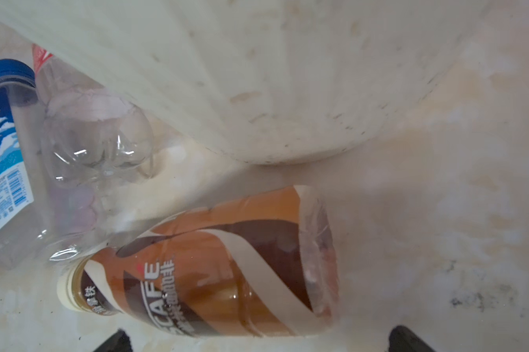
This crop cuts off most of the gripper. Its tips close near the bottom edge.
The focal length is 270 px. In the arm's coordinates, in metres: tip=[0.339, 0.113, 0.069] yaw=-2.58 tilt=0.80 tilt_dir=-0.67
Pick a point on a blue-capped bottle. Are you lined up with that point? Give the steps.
Blue-capped bottle: at (40, 217)
Spot straight below the gripper: (259, 340)
Gap right in the picture ~ -0.134 m
Gap up in the picture ~ 0.052 m
Picture right, in the arm's axes = (cos(yaw), sin(yaw)) = (cos(-2.58), sin(-2.58)) = (-0.846, -0.533)
Picture up, in the arm's axes = (-sin(yaw), cos(yaw)) = (0.533, -0.846)
Move = gap right * picture right + gap up * picture up = -0.134 * (-0.846, -0.533) + 0.052 * (0.533, -0.846) = (0.141, 0.027) m
Goal = tip + move = (0.339, 0.113) + (0.141, 0.027) = (0.480, 0.140) m
Length of the move = sqrt(0.141**2 + 0.027**2) = 0.144 m
Lined up (within 0.02 m)? 0.144 >= 0.02, so no
